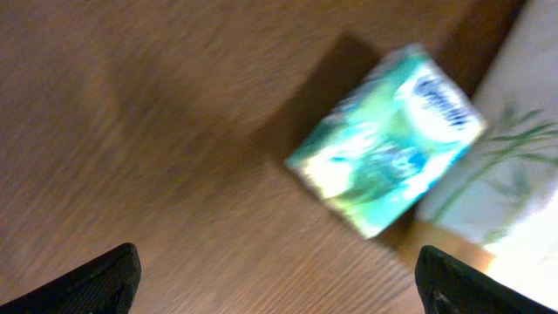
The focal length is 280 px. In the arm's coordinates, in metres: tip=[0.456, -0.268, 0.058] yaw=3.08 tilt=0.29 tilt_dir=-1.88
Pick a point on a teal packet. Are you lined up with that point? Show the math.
Teal packet: pixel (398, 131)
Going straight down, the gripper lands at: (268, 200)
Error right in the image: about 0.052 m
Error up in the image: about 0.041 m
Image right, in the arm's axes = (cos(yaw), sin(yaw)) = (cos(3.08), sin(3.08)) = (-0.998, 0.062)
Image up, in the arm's axes = (-sin(yaw), cos(yaw)) = (-0.062, -0.998)
Move = error right * image right + error up * image up = 0.052 * (-0.998, 0.062) + 0.041 * (-0.062, -0.998) = (-0.054, -0.038) m
Target = tip + move = (0.456, -0.268) + (-0.054, -0.038) = (0.402, -0.306) m
Length of the move = sqrt((-0.054)^2 + (-0.038)^2) = 0.066 m
Lined up (within 0.02 m)? 0.066 >= 0.02, so no
